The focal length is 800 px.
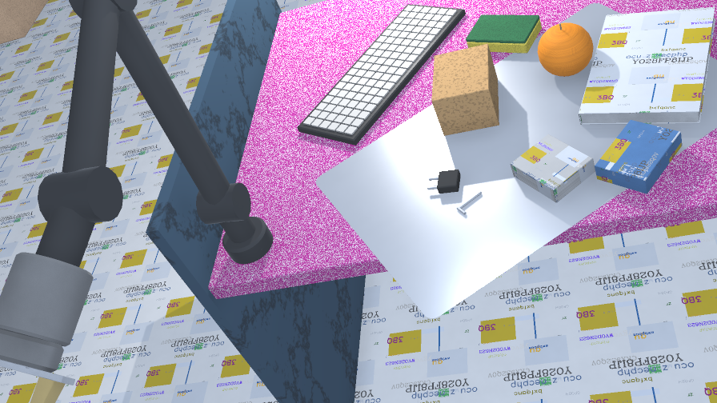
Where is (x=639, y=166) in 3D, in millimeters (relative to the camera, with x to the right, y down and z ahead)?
(364, -45, 1037)

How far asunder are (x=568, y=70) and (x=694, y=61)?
17.7 cm

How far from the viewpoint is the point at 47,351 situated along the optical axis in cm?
73.3

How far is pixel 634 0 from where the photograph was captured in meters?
1.327

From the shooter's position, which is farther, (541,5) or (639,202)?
(541,5)

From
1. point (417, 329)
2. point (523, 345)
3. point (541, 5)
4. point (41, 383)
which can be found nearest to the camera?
point (41, 383)

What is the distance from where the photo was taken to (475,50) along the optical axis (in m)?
1.255

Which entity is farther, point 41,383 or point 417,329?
point 417,329

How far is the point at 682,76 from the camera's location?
113.2cm

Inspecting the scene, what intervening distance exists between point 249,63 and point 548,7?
0.552 m

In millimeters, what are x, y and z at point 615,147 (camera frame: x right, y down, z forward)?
(345, -72, 1075)

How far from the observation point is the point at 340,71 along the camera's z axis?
58.20 inches

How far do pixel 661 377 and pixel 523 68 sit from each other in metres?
0.664

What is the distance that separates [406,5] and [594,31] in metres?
0.383

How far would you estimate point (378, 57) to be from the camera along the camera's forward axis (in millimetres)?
1438

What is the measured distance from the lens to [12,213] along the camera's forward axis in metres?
2.691

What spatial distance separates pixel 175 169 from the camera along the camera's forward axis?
1.182 m
